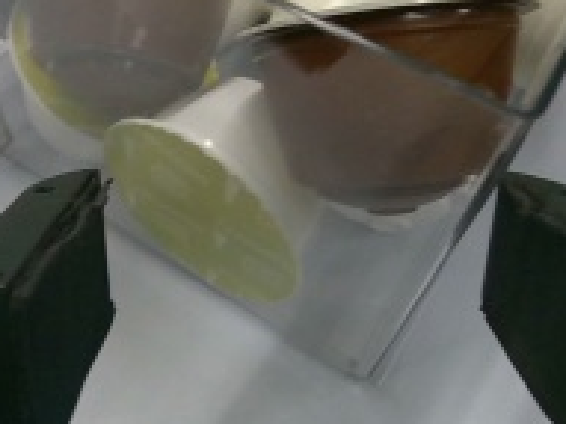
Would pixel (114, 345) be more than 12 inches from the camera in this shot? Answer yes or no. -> No.
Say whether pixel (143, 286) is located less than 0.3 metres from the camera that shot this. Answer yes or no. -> Yes.
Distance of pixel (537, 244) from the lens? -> 90 millimetres.
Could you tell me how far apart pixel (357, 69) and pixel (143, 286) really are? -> 102 millimetres.
